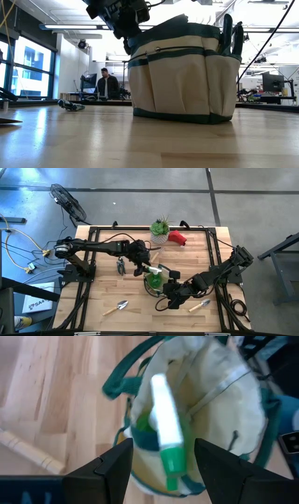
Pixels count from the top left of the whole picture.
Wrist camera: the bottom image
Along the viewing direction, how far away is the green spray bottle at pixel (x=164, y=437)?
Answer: roughly 9.9 cm
